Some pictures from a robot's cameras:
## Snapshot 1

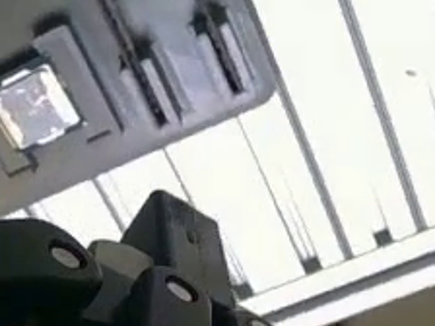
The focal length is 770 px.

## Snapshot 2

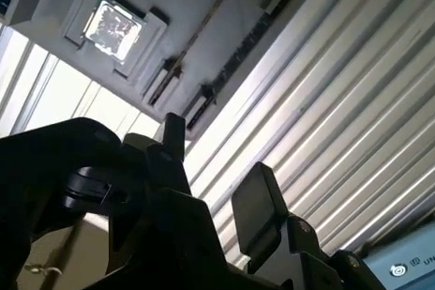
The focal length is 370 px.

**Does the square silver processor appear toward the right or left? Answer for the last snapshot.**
left

